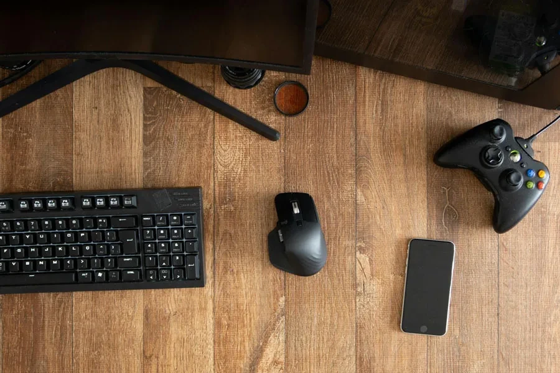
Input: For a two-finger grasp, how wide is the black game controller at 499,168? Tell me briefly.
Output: About 141 millimeters, judging by the image.
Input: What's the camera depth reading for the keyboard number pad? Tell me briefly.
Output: Around 1053 millimeters.
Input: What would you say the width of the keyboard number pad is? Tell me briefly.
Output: I'd put it at 77 millimeters.
